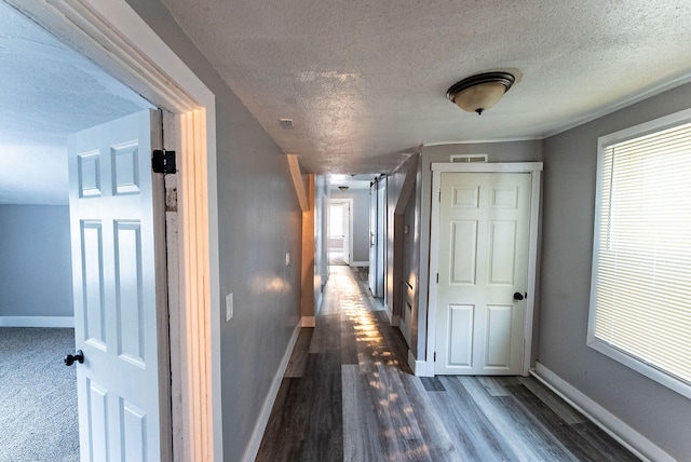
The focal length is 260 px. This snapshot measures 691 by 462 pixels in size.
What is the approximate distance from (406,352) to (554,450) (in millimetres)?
1554

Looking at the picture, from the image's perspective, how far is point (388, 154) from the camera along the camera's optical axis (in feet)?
9.45

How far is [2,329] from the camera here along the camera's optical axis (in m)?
3.57

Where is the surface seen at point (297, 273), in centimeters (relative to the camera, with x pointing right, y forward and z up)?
(-67, 366, -60)

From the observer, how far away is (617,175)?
1849 millimetres

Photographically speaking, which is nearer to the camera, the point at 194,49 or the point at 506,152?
the point at 194,49

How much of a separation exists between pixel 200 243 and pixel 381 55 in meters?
1.09

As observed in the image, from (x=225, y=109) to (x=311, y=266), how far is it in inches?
118

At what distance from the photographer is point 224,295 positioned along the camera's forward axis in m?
1.27

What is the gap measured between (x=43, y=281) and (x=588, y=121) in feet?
21.5

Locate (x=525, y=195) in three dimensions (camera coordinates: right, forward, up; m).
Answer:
(1.73, 2.52, 0.34)

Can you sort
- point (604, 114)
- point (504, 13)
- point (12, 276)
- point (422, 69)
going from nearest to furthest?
point (504, 13) → point (422, 69) → point (604, 114) → point (12, 276)

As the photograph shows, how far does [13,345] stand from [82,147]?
3.77 m

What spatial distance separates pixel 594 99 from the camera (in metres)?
1.67

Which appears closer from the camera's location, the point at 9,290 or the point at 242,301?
the point at 242,301

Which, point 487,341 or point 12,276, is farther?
point 12,276

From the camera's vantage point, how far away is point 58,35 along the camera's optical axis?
1.91ft

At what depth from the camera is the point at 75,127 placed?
171 cm

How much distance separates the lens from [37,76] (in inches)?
43.4

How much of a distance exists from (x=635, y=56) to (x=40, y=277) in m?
6.31

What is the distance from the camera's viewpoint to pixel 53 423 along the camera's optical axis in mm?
1970

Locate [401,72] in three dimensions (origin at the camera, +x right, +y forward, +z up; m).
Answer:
(0.27, 1.26, 0.76)

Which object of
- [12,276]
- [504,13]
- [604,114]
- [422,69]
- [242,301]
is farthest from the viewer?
[12,276]
